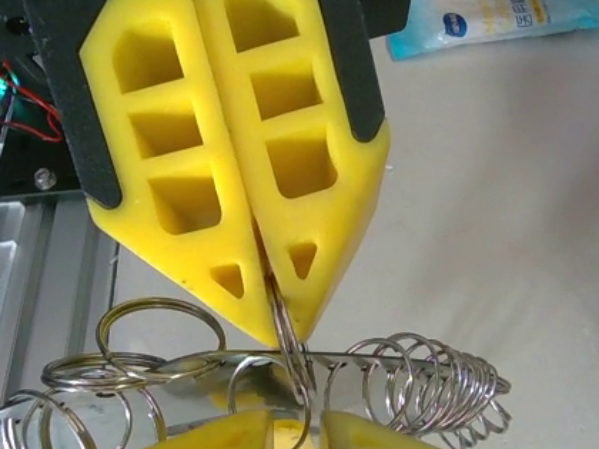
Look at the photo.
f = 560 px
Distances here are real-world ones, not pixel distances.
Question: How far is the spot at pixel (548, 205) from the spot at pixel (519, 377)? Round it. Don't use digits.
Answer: eleven centimetres

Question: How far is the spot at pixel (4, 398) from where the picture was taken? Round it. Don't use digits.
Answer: twenty-eight centimetres

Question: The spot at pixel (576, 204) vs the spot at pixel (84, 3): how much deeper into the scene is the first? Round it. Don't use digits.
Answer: twenty-four centimetres

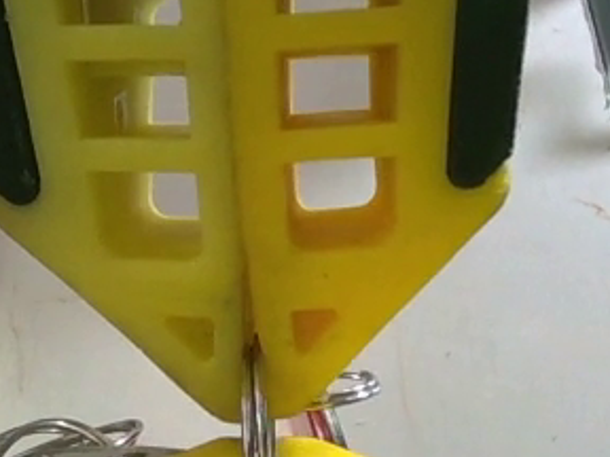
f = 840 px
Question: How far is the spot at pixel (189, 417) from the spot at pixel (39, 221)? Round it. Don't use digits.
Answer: twenty-one centimetres

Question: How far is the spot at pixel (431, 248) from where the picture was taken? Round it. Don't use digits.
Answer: eight centimetres

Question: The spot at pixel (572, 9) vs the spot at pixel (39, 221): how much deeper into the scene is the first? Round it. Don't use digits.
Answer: twenty-eight centimetres

